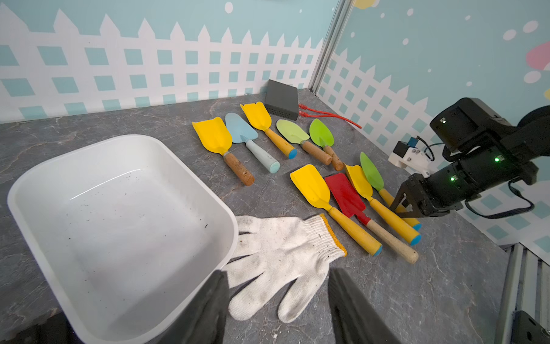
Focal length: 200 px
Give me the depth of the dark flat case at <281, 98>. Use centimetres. Along the camera's viewing axis, the dark flat case at <281, 98> is 61.6 centimetres out.
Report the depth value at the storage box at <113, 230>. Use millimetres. In this image, the depth of the storage box at <113, 230> is roughly 280 millimetres.
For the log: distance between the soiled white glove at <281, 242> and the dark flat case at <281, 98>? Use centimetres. The distance of the soiled white glove at <281, 242> from the dark flat case at <281, 98> is about 42.6 centimetres.
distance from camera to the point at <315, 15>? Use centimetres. The distance from the camera to the point at <315, 15> is 62.9 centimetres.
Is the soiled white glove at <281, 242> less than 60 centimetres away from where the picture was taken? yes
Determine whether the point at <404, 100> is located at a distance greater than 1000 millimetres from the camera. no
